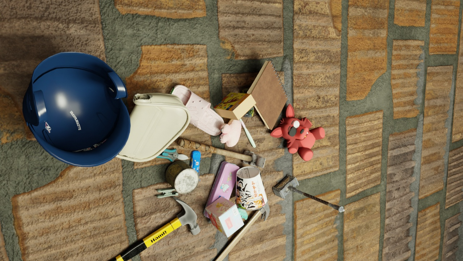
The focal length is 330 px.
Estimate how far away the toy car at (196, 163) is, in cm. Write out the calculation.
Edges: (200, 151), (198, 174)
Physical size: about 7.8 cm
Size in pixels = sqrt((200 - 198)^2 + (174 - 151)^2) = 23 px
Depth = focal length * physical size / size in pixels = 330 * 7.8 / 23 = 111.9 cm
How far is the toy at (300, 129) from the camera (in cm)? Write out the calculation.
Edges: (273, 129), (312, 157)
Physical size: about 19.2 cm
Size in pixels = sqrt((312 - 273)^2 + (157 - 129)^2) = 48 px
Depth = focal length * physical size / size in pixels = 330 * 19.2 / 48 = 132.0 cm
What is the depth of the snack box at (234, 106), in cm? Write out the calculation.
Edges: (222, 117), (247, 93)
Physical size: about 11.9 cm
Size in pixels = sqrt((247 - 222)^2 + (117 - 93)^2) = 35 px
Depth = focal length * physical size / size in pixels = 330 * 11.9 / 35 = 112.2 cm
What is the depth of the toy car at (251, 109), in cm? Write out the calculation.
Edges: (247, 88), (249, 117)
Physical size: about 10.8 cm
Size in pixels = sqrt((249 - 247)^2 + (117 - 88)^2) = 29 px
Depth = focal length * physical size / size in pixels = 330 * 10.8 / 29 = 122.9 cm
